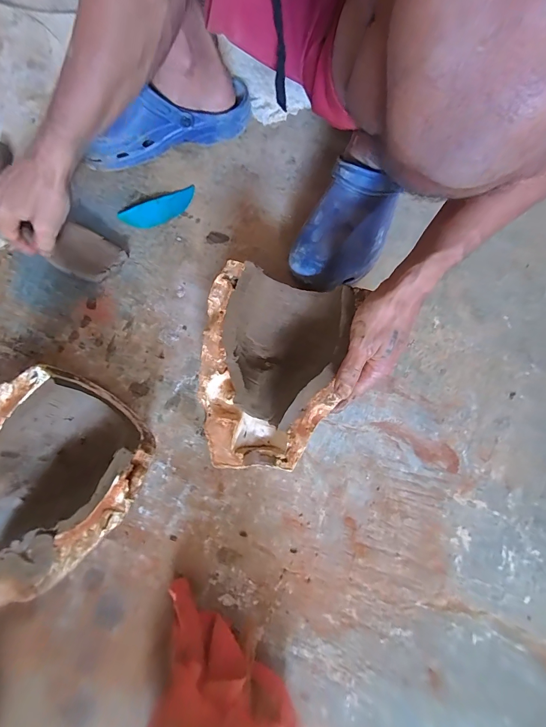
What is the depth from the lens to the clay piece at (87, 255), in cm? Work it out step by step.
Edge pixels: (58, 235), (120, 266)
Physical size across the view: about 10.0 cm
Size in pixels = sqrt((120 - 58)^2 + (266 - 235)^2) = 69 px
Focal length: about 340 px
Depth = focal length * physical size / size in pixels = 340 * 10.0 / 69 = 49.3 cm
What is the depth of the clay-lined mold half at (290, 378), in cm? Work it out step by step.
Edge pixels: (261, 270), (214, 467)
Physical size across the view: about 23.7 cm
Size in pixels = sqrt((261 - 214)^2 + (467 - 270)^2) = 203 px
Depth = focal length * physical size / size in pixels = 340 * 23.7 / 203 = 39.7 cm
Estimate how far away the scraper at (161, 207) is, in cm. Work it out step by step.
Edge pixels: (118, 218), (194, 193)
Physical size across the view: about 12.2 cm
Size in pixels = sqrt((194 - 118)^2 + (218 - 193)^2) = 80 px
Depth = focal length * physical size / size in pixels = 340 * 12.2 / 80 = 51.9 cm
